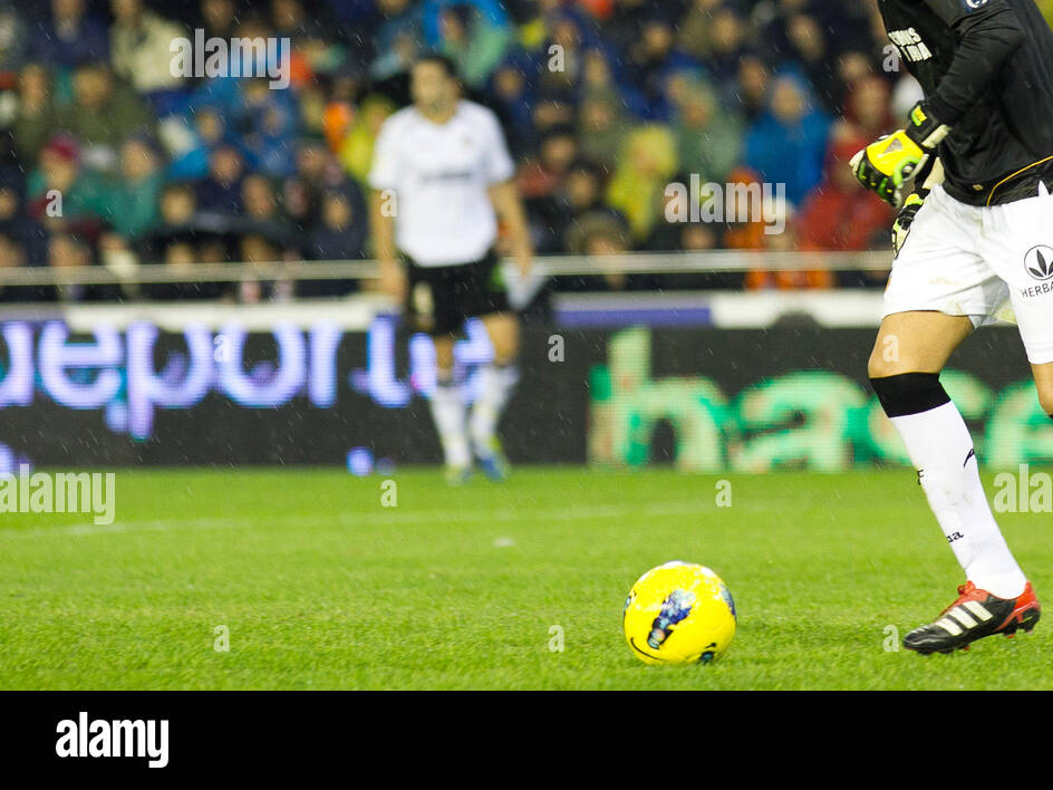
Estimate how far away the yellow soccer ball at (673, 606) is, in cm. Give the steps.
Edges: (623, 612), (736, 612)
Actual size: about 28.2 cm
Size in the image = 736 - 623 = 113 px
Focal length: about 2060 px
Depth = focal length * actual size / size in the image = 2060 * 28.2 / 113 = 514.1 cm
